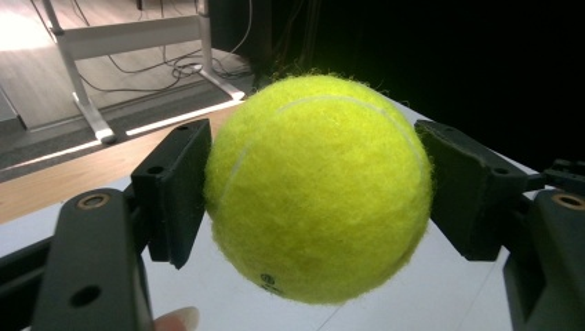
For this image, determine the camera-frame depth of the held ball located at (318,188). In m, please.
0.06 m.
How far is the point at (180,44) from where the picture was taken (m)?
2.44 m.
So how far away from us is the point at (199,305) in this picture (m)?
0.28 m.
